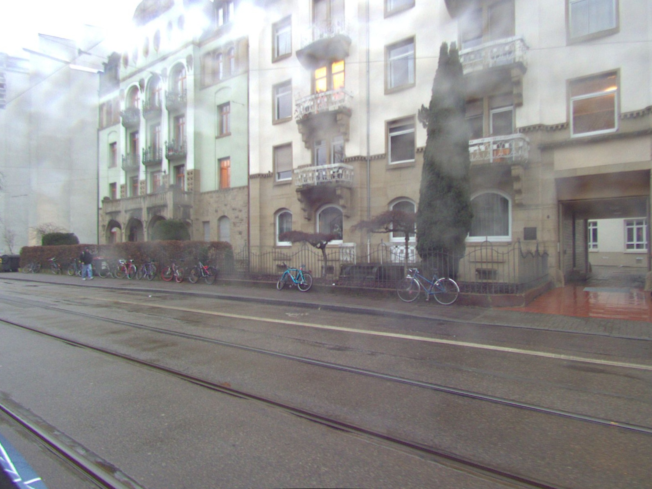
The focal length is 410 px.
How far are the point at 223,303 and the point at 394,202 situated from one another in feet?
33.1

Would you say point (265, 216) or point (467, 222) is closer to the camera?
point (467, 222)

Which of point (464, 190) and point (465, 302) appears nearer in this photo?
point (465, 302)

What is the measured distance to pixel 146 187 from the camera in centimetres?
3085

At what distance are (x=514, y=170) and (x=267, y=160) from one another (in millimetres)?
13894

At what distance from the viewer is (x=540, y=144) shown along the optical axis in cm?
1495

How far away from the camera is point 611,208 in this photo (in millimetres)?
18827

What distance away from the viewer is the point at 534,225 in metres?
15.0

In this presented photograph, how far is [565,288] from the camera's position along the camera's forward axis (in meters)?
14.6

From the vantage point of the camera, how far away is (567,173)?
14439 millimetres

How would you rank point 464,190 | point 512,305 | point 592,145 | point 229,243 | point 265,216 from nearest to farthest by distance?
point 512,305
point 464,190
point 592,145
point 265,216
point 229,243

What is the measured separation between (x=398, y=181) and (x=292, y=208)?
6.54m

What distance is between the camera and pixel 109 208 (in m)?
31.0

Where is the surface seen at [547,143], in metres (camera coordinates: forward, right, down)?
(14.91, 8.07, -3.59)

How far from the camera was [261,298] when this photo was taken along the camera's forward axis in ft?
41.8

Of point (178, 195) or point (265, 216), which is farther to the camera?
point (178, 195)

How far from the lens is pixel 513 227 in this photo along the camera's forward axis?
50.8 ft

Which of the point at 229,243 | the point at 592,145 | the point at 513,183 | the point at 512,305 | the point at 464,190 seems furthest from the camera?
the point at 229,243

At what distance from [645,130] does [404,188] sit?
865cm

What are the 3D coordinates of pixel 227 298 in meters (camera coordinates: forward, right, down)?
(13.16, -3.21, 1.69)

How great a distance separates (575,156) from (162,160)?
2569cm

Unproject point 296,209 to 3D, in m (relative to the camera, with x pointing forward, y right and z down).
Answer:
(22.38, -1.61, -1.87)

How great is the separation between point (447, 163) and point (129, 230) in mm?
25646
